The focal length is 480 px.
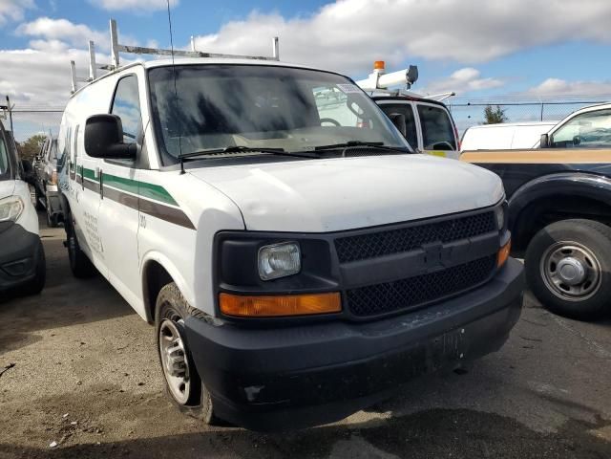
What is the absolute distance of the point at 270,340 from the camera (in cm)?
201

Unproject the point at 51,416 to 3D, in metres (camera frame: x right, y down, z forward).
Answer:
(-1.56, 1.15, 2.97)

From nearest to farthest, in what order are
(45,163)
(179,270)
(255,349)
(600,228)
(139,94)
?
(255,349), (179,270), (139,94), (600,228), (45,163)

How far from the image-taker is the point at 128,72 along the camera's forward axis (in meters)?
3.57

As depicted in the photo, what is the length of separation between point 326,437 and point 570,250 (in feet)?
9.41

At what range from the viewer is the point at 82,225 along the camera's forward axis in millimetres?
4906

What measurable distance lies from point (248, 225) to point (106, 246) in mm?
2338

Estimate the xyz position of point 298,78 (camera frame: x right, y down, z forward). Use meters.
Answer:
(-0.05, -1.12, 3.60)

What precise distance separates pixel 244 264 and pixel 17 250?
398 cm

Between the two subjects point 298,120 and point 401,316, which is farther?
point 298,120

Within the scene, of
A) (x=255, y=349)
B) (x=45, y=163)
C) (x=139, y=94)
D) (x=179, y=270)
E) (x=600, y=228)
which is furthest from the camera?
(x=45, y=163)

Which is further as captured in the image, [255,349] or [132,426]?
[132,426]

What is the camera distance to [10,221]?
4.98 m

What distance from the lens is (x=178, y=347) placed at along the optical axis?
2.72 m

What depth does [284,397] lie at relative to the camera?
2018mm

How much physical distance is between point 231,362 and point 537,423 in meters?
1.92

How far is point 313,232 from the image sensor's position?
81.4 inches

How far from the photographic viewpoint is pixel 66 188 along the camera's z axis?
226 inches

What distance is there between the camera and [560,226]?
168 inches

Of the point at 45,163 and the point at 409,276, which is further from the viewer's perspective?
the point at 45,163

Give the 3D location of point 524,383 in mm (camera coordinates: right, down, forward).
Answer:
(1467, 1032, 3246)

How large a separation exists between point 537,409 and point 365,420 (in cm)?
107

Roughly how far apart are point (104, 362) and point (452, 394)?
254 cm
